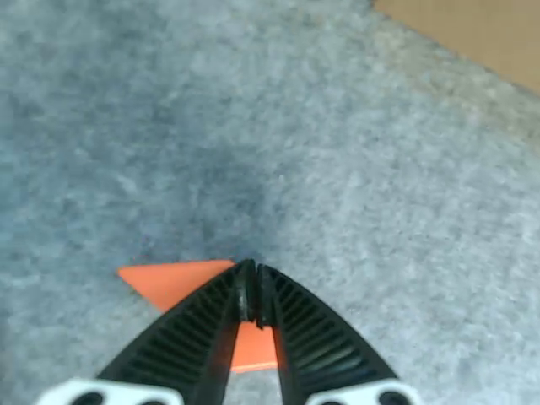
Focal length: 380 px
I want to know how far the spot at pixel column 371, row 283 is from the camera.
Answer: 11.6 cm.
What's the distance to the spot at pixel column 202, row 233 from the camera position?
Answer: 11.1 cm.
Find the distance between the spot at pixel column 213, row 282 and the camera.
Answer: 10.6 cm.
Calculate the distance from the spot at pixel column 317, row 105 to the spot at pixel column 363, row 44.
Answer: 2.2 cm.
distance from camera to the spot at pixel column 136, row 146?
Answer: 10.8 cm.
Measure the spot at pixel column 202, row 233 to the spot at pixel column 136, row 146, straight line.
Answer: 3.1 cm.
